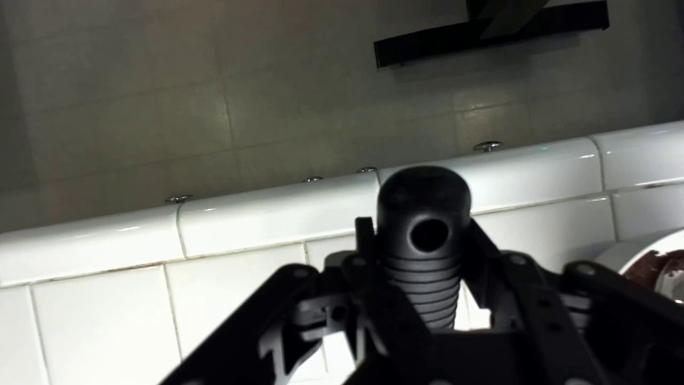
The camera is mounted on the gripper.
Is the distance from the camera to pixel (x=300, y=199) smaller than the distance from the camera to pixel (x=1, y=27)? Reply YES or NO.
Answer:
YES
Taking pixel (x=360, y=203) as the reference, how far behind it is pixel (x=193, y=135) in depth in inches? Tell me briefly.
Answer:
Around 39 inches, I think.
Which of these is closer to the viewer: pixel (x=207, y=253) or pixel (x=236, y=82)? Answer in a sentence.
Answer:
Pixel (x=207, y=253) is closest.
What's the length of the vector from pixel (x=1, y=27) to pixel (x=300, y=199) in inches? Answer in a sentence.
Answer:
My estimate is 62 inches.
